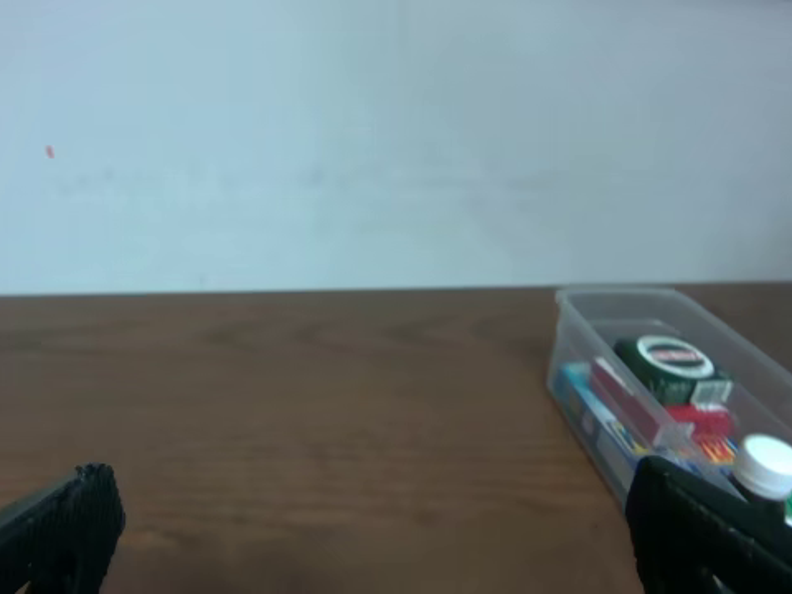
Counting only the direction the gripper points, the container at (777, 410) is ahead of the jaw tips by 9.9 in.
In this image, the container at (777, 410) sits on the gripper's right.
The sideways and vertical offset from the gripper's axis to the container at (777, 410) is 12.3 in to the right and 7.0 in down.
